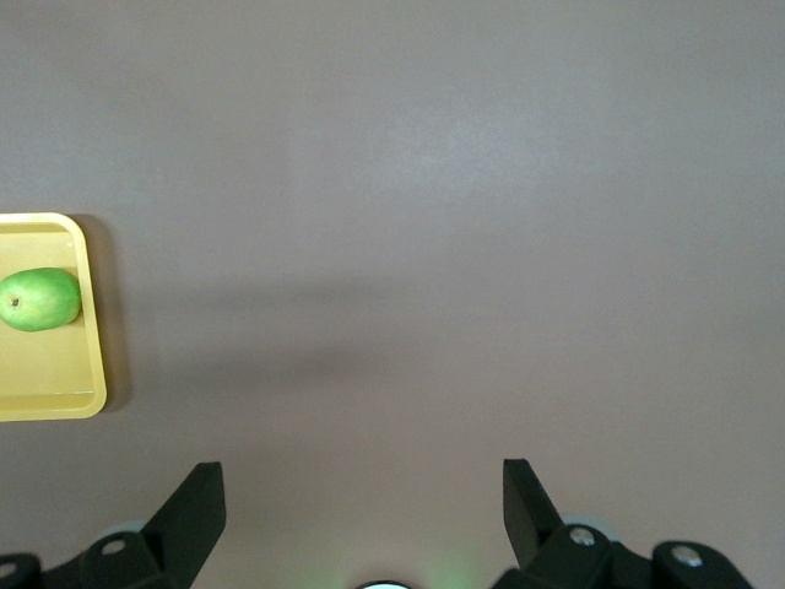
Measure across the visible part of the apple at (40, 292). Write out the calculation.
Real span ≈ 7.5 cm
Opposite edges: (40, 268), (40, 330)
Apparent span = 330 − 268 = 62 px
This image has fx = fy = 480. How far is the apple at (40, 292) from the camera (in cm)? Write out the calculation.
Depth = focal length × real span / apparent span = 480 × 7.5 / 62 = 58.1 cm
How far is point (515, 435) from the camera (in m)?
0.65
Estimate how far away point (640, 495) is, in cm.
67.2
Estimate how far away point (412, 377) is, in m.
0.64
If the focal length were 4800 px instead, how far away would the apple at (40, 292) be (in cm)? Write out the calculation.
Depth = focal length × real span / apparent span = 4800 × 7.5 / 62 = 580.6 cm
